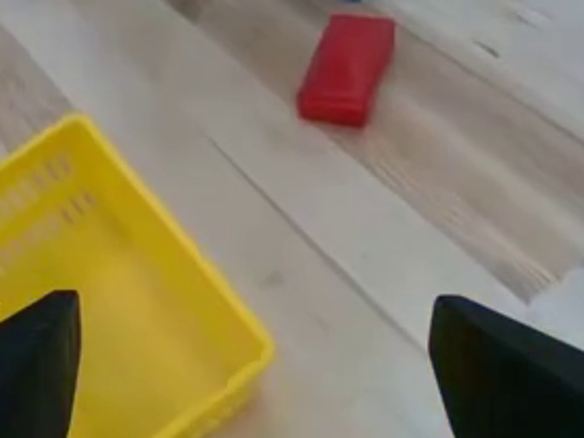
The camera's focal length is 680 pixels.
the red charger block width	0.036 metres
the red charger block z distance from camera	0.347 metres
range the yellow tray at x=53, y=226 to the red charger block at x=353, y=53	0.176 metres
